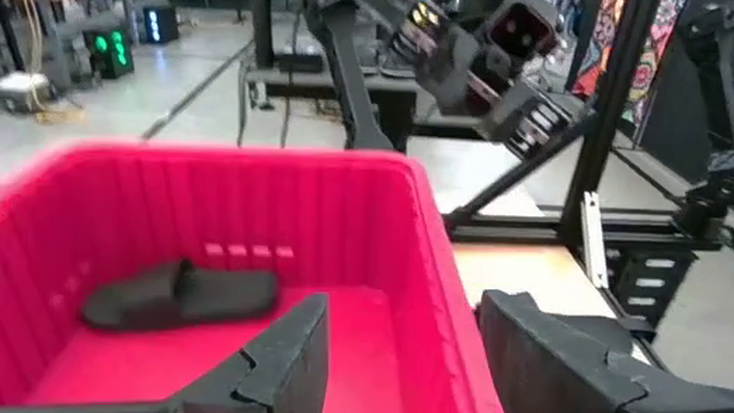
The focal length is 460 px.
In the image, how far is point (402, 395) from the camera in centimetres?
46.4

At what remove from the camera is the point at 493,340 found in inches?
3.78

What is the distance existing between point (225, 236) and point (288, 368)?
55.0cm

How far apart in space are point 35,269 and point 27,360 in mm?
91

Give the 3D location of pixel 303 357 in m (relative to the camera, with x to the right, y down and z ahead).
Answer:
(-0.010, 0.025, 0.073)

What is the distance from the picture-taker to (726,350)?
1.822m

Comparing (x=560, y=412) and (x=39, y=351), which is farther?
(x=39, y=351)

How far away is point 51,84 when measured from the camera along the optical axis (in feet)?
12.052

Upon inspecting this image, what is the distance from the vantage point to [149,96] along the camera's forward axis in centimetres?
394.5

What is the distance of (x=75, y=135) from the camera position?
313.4 centimetres

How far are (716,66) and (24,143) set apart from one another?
3597 millimetres

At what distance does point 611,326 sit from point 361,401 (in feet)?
1.119

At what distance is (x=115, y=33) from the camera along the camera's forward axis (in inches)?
169.07

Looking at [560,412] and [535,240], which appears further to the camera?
[535,240]

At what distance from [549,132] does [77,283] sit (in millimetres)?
550

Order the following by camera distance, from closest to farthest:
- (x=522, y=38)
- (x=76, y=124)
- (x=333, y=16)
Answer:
(x=522, y=38), (x=333, y=16), (x=76, y=124)

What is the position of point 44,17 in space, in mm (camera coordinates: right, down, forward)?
(-2565, -1498, 3615)

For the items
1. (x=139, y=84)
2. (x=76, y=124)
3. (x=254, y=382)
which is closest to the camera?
(x=254, y=382)

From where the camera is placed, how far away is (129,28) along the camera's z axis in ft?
16.967

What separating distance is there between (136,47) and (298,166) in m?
5.779

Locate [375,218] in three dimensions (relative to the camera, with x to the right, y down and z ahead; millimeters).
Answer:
(10, 16, 578)

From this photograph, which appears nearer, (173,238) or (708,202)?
(173,238)

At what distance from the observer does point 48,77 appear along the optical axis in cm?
377.7
